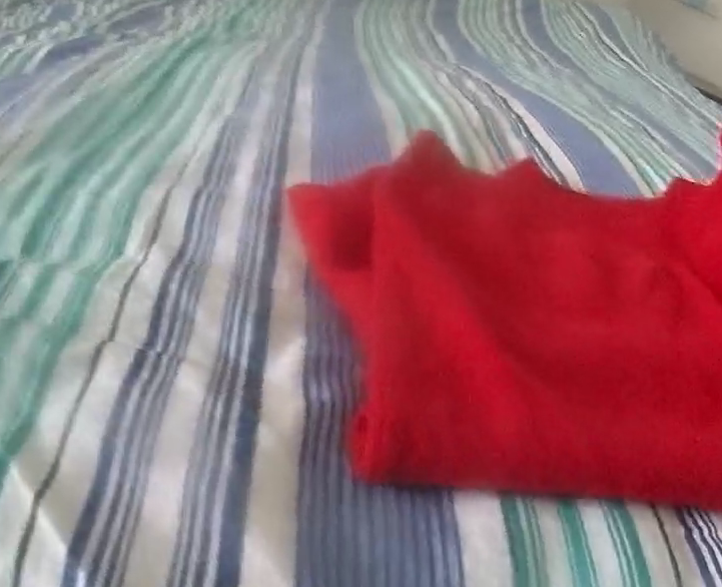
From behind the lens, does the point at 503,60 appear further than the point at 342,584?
Yes

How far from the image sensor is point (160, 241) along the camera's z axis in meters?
0.270

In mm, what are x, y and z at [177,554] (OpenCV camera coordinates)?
(-45, 66, 142)

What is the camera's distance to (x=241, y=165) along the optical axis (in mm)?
351

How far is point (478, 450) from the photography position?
0.187 metres

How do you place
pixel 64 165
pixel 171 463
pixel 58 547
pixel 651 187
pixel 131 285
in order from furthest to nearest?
pixel 651 187 → pixel 64 165 → pixel 131 285 → pixel 171 463 → pixel 58 547

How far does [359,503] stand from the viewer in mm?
171

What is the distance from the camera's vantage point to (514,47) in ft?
3.403

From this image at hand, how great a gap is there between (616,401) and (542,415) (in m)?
0.045

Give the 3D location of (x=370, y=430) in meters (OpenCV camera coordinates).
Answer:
(0.003, 0.041, 0.184)

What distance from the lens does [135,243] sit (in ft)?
0.876

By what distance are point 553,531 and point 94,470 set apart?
140mm

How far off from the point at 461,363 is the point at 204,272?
113 mm

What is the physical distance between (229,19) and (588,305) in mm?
792

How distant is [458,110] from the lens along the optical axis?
514 millimetres

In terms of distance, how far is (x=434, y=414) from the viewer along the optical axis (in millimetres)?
196

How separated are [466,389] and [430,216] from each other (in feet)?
0.413

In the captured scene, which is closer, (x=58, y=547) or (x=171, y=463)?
(x=58, y=547)

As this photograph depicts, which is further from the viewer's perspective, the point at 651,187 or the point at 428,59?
the point at 428,59

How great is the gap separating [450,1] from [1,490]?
4.353 ft

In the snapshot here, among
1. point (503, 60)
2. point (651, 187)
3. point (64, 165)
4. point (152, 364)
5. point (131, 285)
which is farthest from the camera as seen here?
point (503, 60)

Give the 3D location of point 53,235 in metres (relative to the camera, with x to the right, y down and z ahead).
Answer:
(-0.141, -0.032, 0.266)

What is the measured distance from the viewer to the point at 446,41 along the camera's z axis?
0.965 metres
